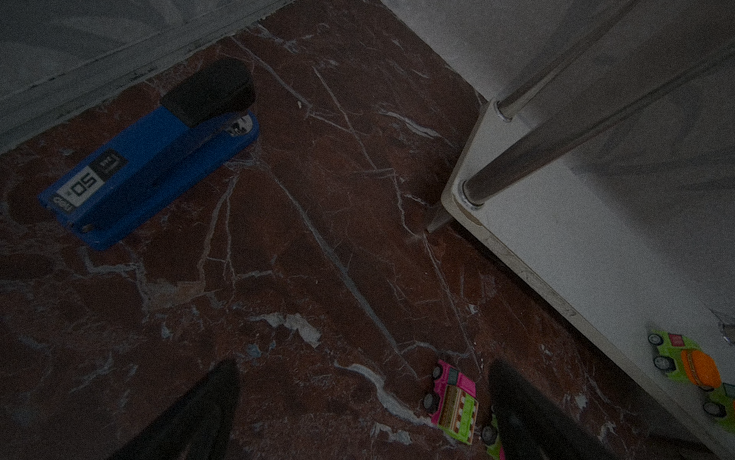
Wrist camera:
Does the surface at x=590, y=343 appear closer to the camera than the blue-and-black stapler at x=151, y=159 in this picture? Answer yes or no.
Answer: No.
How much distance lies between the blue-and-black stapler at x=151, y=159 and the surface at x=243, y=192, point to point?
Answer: 6.9 cm
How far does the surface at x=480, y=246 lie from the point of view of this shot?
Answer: I'd say 32.2 cm.
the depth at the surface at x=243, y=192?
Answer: Somewhere near 22.2 cm.
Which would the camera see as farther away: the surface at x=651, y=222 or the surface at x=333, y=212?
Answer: That would be the surface at x=651, y=222.
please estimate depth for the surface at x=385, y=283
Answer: I'd estimate 24.9 cm.
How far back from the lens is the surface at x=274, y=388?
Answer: Its depth is about 18.2 cm.
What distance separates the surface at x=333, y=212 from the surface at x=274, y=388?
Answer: It comes to 14.3 cm.
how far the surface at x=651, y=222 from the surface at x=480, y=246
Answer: It comes to 48.5 cm.
